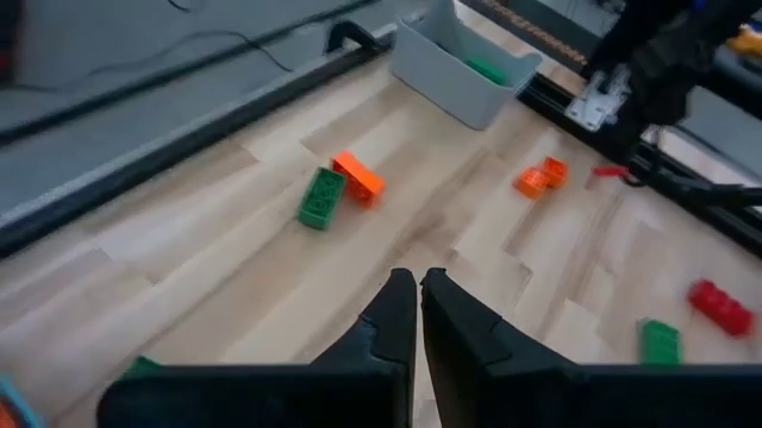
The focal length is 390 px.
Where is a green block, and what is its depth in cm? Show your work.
Location: (322, 197)
Edges: (306, 192), (337, 205)
Size in pixels = sqrt((337 - 306)^2 + (205 - 192)^2) = 34 px
True size ≈ 3.5 cm
Distance from the camera = focal length * true size / size in pixels = 390 * 3.5 / 34 = 40.1 cm
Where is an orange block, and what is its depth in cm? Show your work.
Location: (366, 184)
Edges: (332, 159), (379, 197)
Size in pixels = sqrt((379 - 332)^2 + (197 - 159)^2) = 60 px
True size ≈ 6.6 cm
Distance from the camera = focal length * true size / size in pixels = 390 * 6.6 / 60 = 42.9 cm
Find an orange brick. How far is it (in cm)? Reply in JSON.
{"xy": [554, 167], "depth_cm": 51.4}
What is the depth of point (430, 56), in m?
0.523
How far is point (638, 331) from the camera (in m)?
0.424
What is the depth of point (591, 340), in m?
0.402
